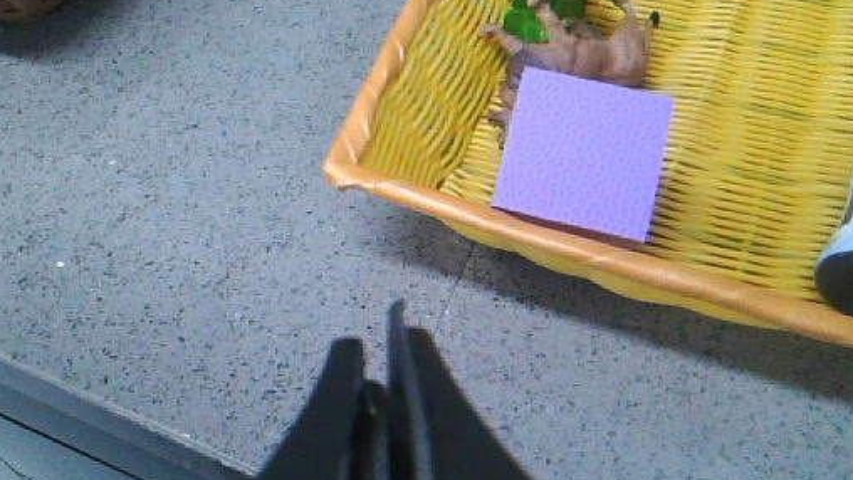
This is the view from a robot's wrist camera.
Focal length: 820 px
Operator: To get to the yellow wicker basket at [781, 52], must the purple block at [586, 141] move right or left in the picture? Return JSON.
Robot: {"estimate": "right"}
Operator: The yellow wicker basket at [781, 52] is fixed in place; which horizontal direction should the small brown toy animal at [617, 57] be shifted to reach it? Return JSON.
Robot: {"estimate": "right"}
Operator: Image-space vertical direction of the purple block at [586, 141] relative to the small brown toy animal at [617, 57]: up or down? Return JSON.
Robot: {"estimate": "down"}
Operator: Is the purple block at [586, 141] wider than 30 mm across? Return JSON.
Robot: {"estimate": true}
Operator: If the robot picked up the yellow wicker basket at [781, 52] and carried it over to the purple block at [586, 141], would it move up or down in the image? Return JSON.
Robot: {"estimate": "down"}
